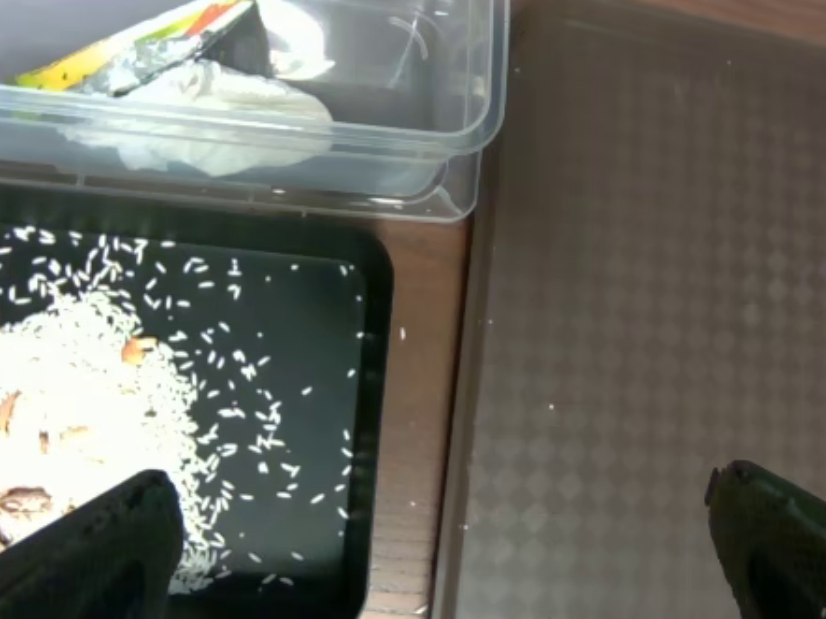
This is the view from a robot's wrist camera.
Q1. How far must the jaws travel forward to reach the level of the black tray located at column 309, row 313? In centimetres, please. Format: JSON
A1. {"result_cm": 20.4}

Q2. Left or right: which way must the jaws travel to line up with the black tray located at column 309, row 313? Format: JSON
A2. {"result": "left"}

